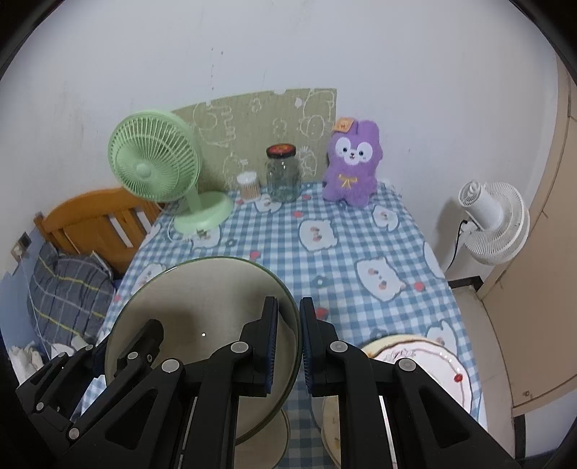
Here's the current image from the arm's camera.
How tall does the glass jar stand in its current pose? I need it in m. 0.137
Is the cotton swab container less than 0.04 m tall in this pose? No.
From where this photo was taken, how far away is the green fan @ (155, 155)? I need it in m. 0.319
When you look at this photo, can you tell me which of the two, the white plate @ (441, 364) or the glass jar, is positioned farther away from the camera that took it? glass jar
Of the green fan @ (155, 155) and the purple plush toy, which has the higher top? green fan
